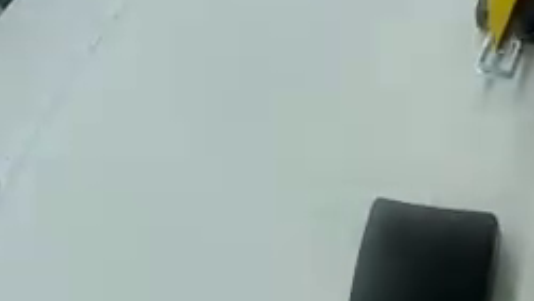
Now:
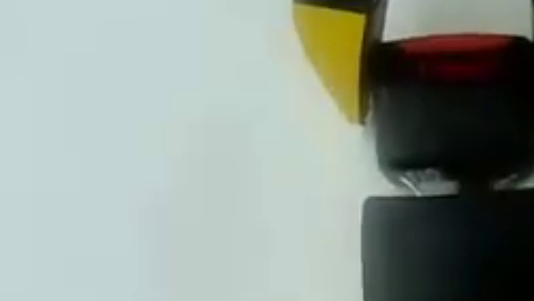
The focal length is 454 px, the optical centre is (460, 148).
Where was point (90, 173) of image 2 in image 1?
[199, 130]
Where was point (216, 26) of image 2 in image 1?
[324, 54]
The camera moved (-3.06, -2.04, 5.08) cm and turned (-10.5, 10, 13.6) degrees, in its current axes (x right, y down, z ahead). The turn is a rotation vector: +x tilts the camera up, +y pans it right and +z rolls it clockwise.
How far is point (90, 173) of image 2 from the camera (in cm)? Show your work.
Match in image 1: (199, 130)
Lens distortion: too large to triangulate
Estimated depth ≈ 14.7 cm
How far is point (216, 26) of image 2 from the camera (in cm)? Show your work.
Match in image 1: (324, 54)
Lens distortion: too large to triangulate
Estimated depth ≈ 17.3 cm
